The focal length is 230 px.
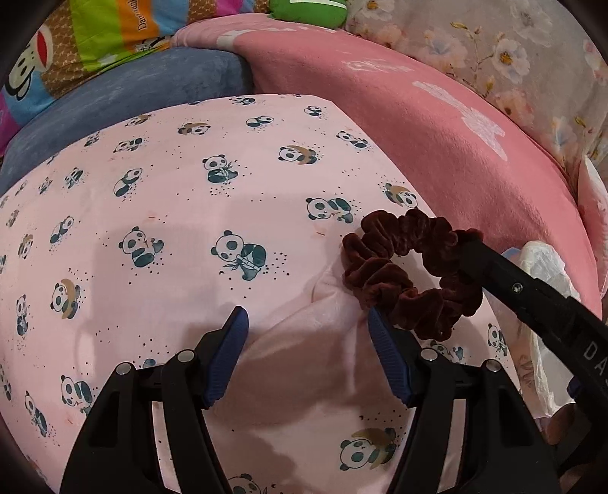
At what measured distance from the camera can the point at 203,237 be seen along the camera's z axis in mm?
137

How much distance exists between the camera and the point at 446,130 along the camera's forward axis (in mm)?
260

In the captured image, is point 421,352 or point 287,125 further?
point 287,125

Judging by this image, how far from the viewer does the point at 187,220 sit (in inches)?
5.53

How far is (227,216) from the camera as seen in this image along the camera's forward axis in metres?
0.148

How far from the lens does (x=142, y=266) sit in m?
0.117

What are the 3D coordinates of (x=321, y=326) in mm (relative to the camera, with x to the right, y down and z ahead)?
(6, 42, 123)

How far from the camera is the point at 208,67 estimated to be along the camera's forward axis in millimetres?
371

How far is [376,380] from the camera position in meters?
0.112

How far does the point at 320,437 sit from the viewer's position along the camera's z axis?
0.300 feet

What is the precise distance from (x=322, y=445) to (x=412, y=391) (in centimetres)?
6.7

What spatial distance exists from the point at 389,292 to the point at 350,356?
43 mm

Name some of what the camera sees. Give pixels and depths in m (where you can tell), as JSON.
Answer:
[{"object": "pink cover", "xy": [326, 300], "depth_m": 0.132}, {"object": "pink panda-print cushion", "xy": [190, 213], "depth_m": 0.144}, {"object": "dark red velvet scrunchie", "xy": [402, 270]}]

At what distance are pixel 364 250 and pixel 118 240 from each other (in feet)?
0.536

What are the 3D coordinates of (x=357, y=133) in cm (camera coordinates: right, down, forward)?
(5.5, -13.4, 24.3)

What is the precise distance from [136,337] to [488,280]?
0.179 m

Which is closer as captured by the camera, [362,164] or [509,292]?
[509,292]

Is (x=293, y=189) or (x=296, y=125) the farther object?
(x=296, y=125)
